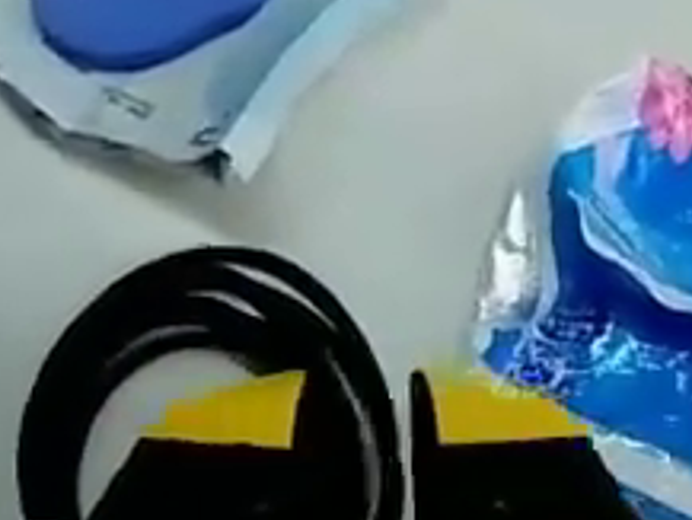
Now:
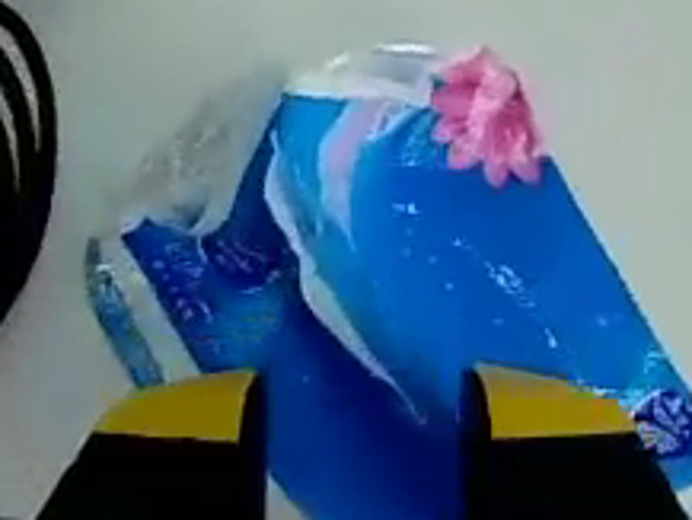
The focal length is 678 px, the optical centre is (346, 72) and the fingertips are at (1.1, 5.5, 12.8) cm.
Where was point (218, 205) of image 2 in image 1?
[548, 283]
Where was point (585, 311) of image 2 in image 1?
out of view
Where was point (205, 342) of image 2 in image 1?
[586, 399]
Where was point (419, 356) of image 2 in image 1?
out of view
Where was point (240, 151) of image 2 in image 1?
[539, 231]
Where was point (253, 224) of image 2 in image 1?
[576, 286]
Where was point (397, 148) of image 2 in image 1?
[634, 169]
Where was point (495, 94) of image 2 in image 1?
[677, 89]
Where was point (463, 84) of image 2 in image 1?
[652, 94]
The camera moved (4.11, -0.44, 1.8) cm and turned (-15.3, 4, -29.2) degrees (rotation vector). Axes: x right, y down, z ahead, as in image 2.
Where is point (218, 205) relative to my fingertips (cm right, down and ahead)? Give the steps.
Same point in image 1: (548, 283)
Lens distortion: large, but it has little effect on this depth
Without the rotation = (548, 283) rotated by (15.3, -4, 29.2) degrees = (414, 155)
Shift in x = 414 - 218 = 196 px
Pixels from centre = 414 - 346 = 68 px
Depth = (focal length * move right - pixels from centre * move ahead) / shift = (678 * 4.11 - 68 * 1.8) / 196 = (2786.58 - 122.4) / 196 = 2664.18 / 196 = 13.6 cm
Right of the camera = (x - centre x) * depth / focal length = (218 - 346) * 13.6 / 678 = -2.6 cm
Down from the camera = (y - centre y) * depth / focal length = (205 - 72) * 13.6 / 678 = 2.7 cm
Offset = (right, down, depth) - fingertips = (-2.6, 2.7, 13.6) - (1.1, 5.5, 12.8) = (-3.7, -2.8, 0.8) cm
Is that point where the fingertips would close? no
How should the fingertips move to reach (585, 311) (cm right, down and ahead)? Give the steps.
Same point in image 1: out of view, so can't triangulate
Depth ≈ 14.7 cm
Right of the camera ≈ 5.7 cm
Down from the camera ≈ 5.7 cm
Offset = (right, down, depth) - fingertips = (5.7, 5.7, 14.7) - (1.1, 5.5, 12.8) = (4.6, 0.2, 1.9) cm
Is that point where the fingertips would close? no
